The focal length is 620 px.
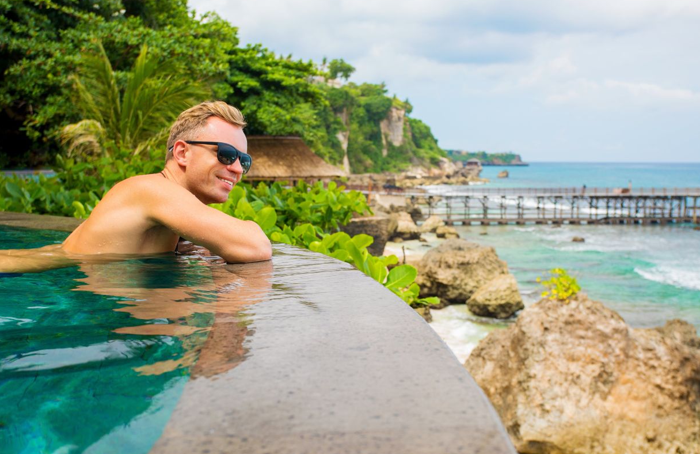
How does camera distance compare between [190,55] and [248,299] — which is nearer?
[248,299]

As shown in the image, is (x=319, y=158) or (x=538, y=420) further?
(x=319, y=158)

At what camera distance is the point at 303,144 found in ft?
63.1

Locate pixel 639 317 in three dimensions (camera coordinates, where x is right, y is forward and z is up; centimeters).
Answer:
(932, 1974, -290)

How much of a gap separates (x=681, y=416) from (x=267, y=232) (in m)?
5.58

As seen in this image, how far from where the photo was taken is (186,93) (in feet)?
33.7

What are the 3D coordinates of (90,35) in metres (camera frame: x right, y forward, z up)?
(-6.21, 14.73, 4.58)

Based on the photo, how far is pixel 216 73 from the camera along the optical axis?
53.7 feet

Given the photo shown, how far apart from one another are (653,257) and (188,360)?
36.0 meters

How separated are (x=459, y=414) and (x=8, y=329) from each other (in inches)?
61.2

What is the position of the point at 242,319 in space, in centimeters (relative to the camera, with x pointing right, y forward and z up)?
(-33, 191, -29)

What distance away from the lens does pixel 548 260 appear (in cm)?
3019

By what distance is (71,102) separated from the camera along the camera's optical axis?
584 inches

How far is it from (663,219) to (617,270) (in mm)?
23788

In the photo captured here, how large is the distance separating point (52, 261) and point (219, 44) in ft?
57.5

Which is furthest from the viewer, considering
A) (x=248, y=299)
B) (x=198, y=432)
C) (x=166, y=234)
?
(x=166, y=234)

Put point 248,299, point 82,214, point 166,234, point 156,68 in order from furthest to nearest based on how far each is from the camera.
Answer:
point 156,68 > point 82,214 > point 166,234 > point 248,299

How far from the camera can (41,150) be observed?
18.9m

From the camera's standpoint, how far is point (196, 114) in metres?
3.08

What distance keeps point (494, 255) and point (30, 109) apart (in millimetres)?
13601

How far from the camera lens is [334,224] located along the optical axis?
5.85 metres

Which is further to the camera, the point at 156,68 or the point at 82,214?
the point at 156,68

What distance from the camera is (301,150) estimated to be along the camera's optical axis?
18.9 metres
